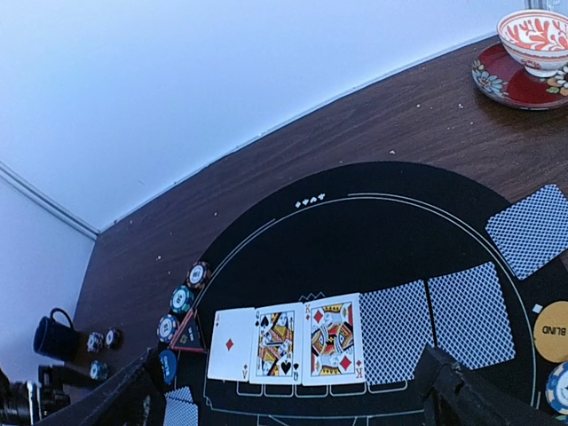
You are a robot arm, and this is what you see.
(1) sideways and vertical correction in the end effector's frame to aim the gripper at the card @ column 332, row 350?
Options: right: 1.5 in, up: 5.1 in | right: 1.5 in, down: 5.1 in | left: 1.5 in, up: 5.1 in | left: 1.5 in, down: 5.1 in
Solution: right: 1.5 in, down: 5.1 in
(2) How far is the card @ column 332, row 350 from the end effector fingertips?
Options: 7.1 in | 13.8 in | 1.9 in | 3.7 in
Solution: 7.1 in
